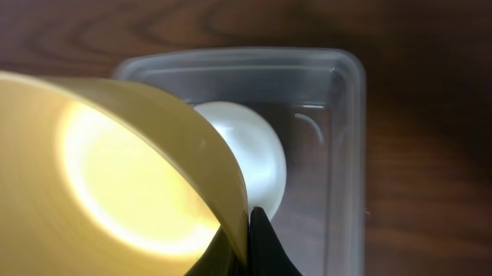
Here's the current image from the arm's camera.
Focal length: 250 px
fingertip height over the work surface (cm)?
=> 15.9 cm
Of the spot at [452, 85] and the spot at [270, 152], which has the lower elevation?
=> the spot at [452, 85]
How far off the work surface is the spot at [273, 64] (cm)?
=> 9.1 cm
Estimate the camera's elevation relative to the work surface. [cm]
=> 25.4 cm
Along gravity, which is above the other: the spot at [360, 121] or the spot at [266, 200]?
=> the spot at [266, 200]
